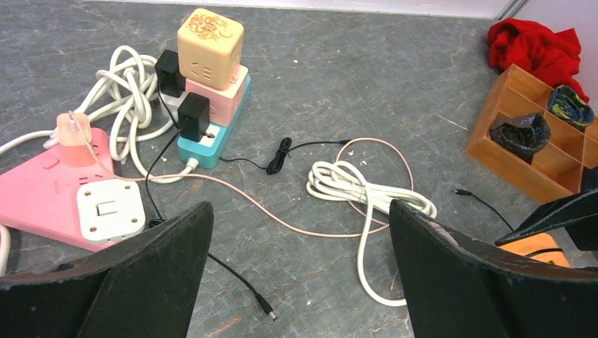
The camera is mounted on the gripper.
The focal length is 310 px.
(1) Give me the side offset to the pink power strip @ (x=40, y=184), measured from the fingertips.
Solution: 26.6 centimetres to the left
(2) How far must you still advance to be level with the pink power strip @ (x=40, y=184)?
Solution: 10.6 centimetres
